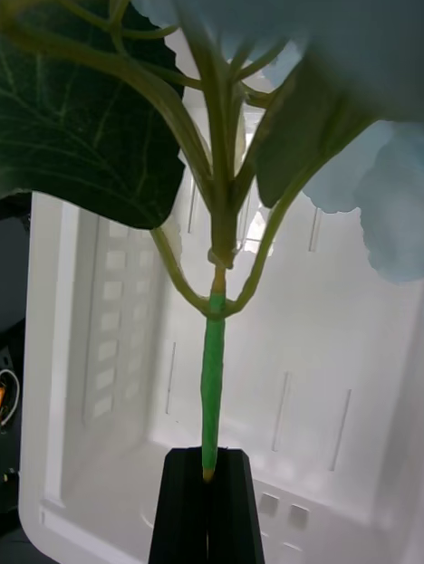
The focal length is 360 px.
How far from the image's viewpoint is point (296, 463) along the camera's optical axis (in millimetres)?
307

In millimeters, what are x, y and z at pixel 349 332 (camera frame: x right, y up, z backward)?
(109, -40, -283)

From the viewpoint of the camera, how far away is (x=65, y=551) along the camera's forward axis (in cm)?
44.6

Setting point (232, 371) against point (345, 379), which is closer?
point (345, 379)

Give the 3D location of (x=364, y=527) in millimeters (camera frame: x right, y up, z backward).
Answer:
(122, -197, -283)

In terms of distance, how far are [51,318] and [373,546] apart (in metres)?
0.374

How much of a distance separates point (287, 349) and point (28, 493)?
411mm

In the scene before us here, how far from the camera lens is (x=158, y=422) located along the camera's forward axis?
0.355 metres

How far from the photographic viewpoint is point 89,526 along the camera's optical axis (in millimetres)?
263

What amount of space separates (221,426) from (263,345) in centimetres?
9.0

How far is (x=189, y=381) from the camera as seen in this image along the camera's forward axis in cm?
33.7

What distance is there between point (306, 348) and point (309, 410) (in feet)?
0.174

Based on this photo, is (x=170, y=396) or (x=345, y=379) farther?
(x=170, y=396)

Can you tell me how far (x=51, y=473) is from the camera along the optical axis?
27.1cm

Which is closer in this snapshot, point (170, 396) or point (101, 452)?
point (101, 452)

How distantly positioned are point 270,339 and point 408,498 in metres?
0.153

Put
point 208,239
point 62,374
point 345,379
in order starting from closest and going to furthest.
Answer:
point 62,374
point 345,379
point 208,239

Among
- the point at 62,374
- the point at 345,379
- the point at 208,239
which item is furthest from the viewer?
the point at 208,239

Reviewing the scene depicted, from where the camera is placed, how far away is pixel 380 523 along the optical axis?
281 millimetres

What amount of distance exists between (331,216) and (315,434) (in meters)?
0.182

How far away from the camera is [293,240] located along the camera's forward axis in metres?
0.292

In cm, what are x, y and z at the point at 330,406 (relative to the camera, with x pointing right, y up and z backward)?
(9.8, -10.3, -29.3)

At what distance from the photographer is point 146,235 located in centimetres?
30.7
